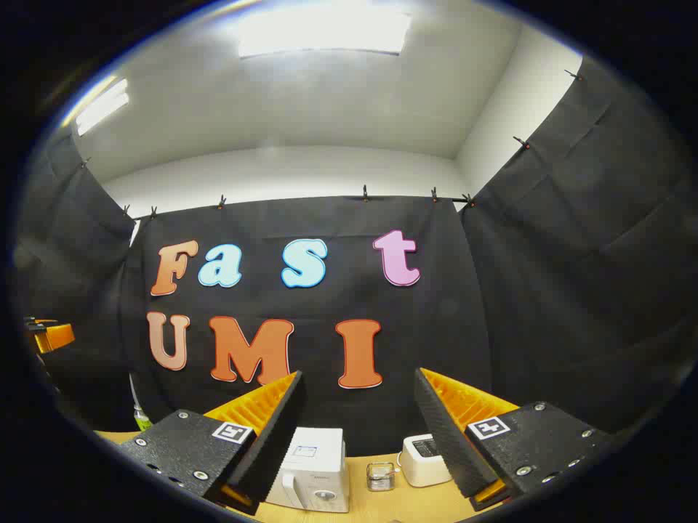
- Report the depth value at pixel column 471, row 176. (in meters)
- It's 1.92m away.
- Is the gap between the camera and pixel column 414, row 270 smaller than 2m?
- Yes.
